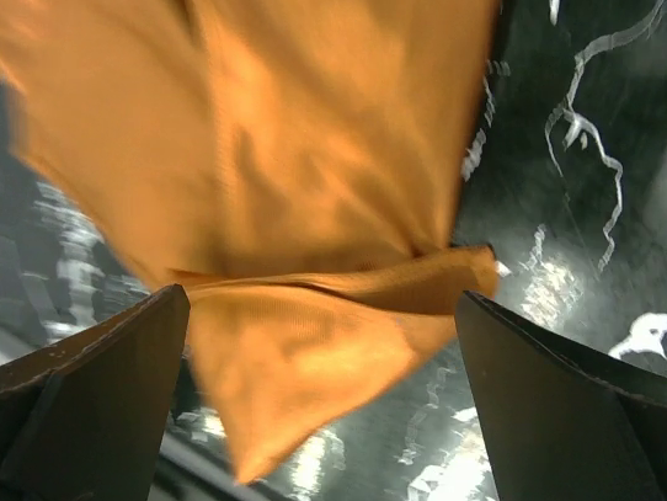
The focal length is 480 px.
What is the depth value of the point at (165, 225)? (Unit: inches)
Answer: 10.1 inches
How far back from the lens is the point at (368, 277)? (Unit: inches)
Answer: 7.4 inches
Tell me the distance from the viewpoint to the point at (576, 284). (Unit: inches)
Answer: 7.1 inches
